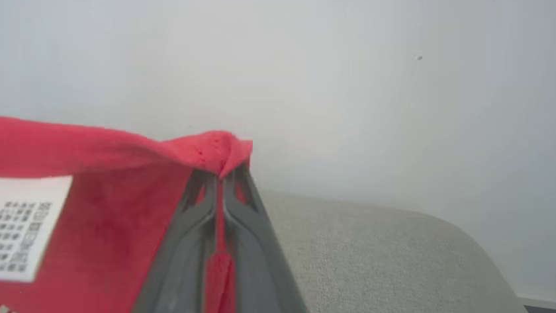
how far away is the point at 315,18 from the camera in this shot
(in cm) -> 52.1
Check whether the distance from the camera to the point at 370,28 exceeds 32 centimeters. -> Yes
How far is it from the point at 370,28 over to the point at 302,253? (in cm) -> 36.1
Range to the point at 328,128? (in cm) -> 60.6
